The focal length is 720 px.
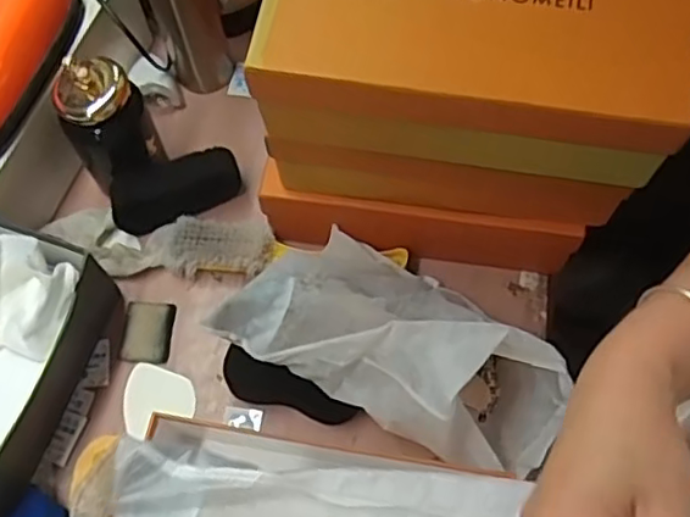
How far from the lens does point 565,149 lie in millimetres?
500

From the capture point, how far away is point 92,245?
70.9cm

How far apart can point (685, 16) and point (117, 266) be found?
0.55 metres

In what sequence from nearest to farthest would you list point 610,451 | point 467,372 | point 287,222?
point 610,451 → point 467,372 → point 287,222

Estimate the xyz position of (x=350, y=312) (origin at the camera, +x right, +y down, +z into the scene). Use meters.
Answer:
(0.005, 0.045, 0.598)

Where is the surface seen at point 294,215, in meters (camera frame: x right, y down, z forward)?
(-0.047, -0.040, 0.677)

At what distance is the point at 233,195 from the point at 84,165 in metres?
0.15

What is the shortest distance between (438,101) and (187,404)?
365mm

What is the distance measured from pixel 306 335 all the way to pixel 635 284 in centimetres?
81.6

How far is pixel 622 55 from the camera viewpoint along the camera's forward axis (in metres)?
0.63

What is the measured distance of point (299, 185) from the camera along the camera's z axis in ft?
2.09

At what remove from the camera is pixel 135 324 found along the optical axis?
686mm

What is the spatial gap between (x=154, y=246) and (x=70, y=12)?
236 millimetres

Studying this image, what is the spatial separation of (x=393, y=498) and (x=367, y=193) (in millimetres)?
307

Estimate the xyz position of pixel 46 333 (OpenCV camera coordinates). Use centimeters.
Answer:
(-25.7, 6.5, 62.3)

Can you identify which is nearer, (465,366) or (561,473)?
(561,473)

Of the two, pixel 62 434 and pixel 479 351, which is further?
pixel 62 434

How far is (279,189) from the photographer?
647 mm

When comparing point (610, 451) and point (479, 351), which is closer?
point (610, 451)

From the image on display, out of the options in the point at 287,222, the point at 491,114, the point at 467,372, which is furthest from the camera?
the point at 287,222

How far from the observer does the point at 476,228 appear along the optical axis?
0.64m

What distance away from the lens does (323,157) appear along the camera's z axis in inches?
22.71

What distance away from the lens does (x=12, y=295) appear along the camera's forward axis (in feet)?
2.07
